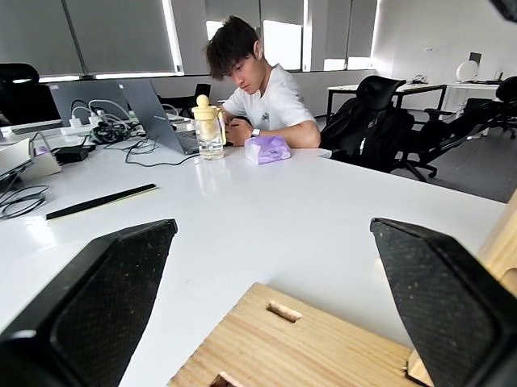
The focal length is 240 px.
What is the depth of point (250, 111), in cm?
110.6
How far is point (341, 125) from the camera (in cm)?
117.5
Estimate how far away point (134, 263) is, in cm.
7.2
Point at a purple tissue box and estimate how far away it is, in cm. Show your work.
Position in the image: (262, 149)
Endpoints: (246, 153), (287, 144)
Span in the image = √((287 - 246)² + (153 - 144)²) = 42 px
Real span ≈ 13.1 cm
Depth = focal length × real span / span in the image = 240 × 13.1 / 42 = 74.9 cm
